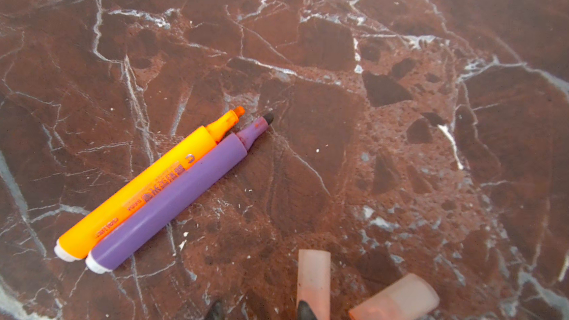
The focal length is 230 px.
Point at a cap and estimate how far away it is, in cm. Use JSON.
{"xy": [410, 298], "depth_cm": 10.3}
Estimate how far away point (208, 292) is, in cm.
11.9
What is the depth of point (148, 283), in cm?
12.2
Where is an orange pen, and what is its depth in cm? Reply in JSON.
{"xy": [95, 226], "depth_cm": 12.0}
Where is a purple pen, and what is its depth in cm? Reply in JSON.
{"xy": [115, 249], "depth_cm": 11.7}
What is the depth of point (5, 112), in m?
0.16
